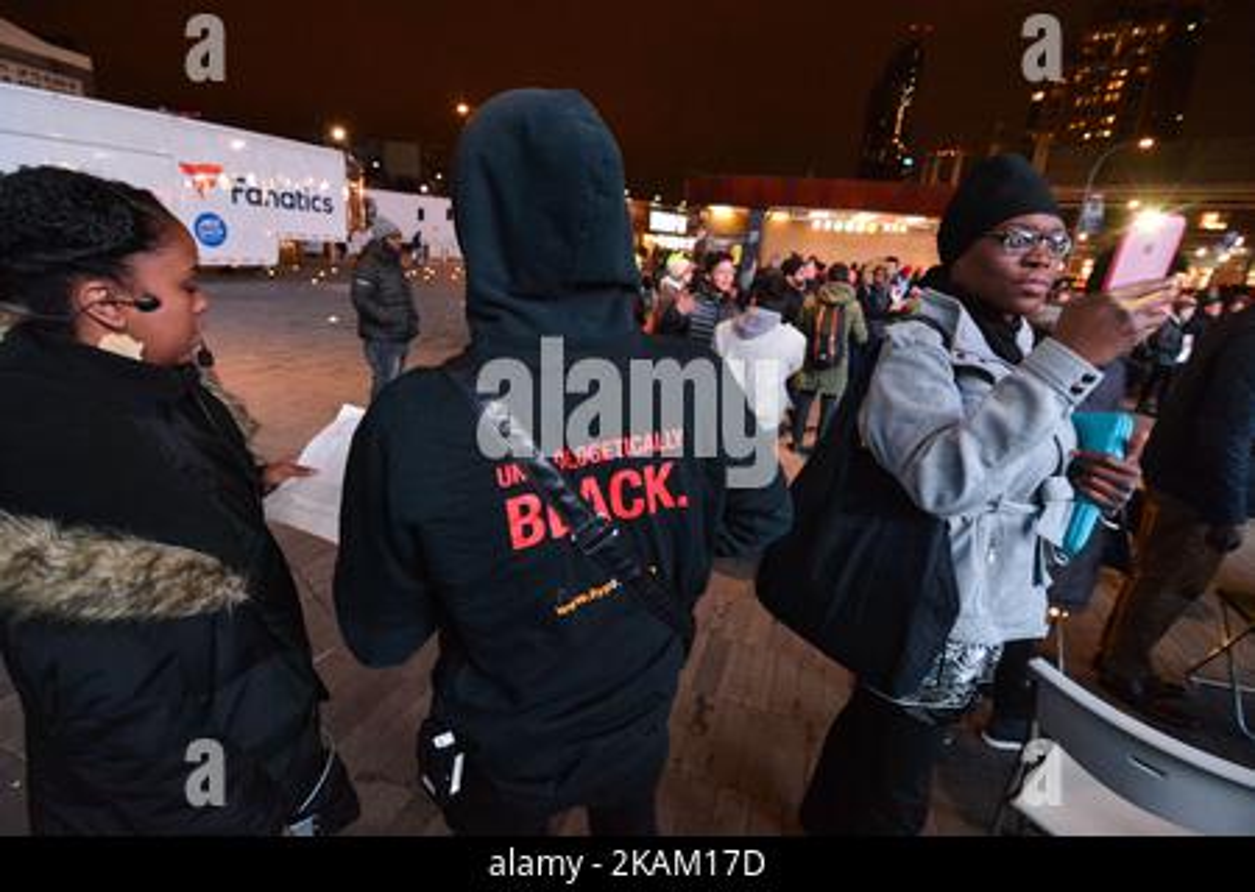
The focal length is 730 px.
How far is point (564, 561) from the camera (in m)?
0.79
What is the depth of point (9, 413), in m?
0.70
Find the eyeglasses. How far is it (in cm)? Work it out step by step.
Location: (1033, 241)
Edges: (988, 238), (1069, 243)
Span in the image = sqrt((1069 - 988)^2 + (243 - 238)^2) = 81 px
True span ≈ 11.5 cm
Depth = focal length * true span / span in the image = 730 * 11.5 / 81 = 103.6 cm
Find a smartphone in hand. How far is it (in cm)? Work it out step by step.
Location: (1147, 252)
Edges: (1108, 291), (1181, 216)
Span in the image = sqrt((1181 - 1108)^2 + (291 - 216)^2) = 105 px
True span ≈ 12.9 cm
Depth = focal length * true span / span in the image = 730 * 12.9 / 105 = 89.7 cm
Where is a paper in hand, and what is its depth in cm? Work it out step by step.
Location: (322, 486)
Edges: (297, 528), (352, 408)
Span in the image = sqrt((352 - 297)^2 + (528 - 408)^2) = 132 px
True span ≈ 19.2 cm
Depth = focal length * true span / span in the image = 730 * 19.2 / 132 = 106.2 cm
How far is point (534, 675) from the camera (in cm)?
80.9
